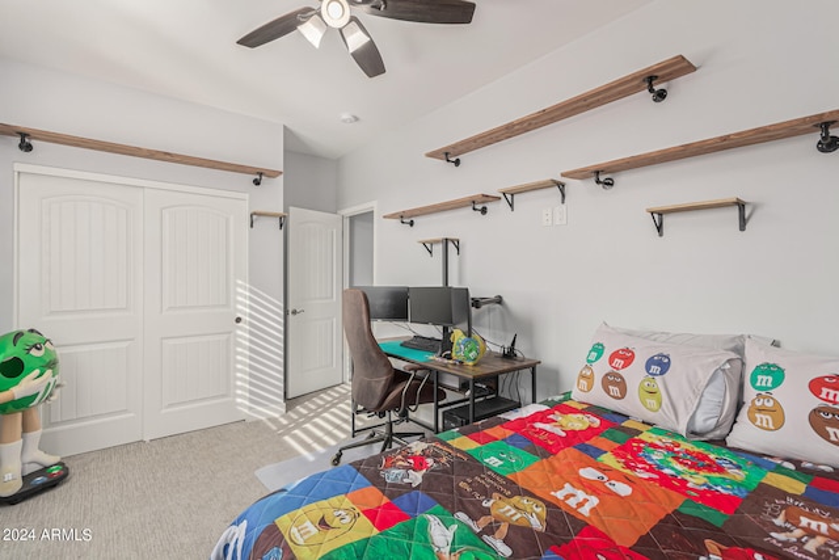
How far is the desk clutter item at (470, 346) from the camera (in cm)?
254.4
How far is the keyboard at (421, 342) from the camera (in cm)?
322.9
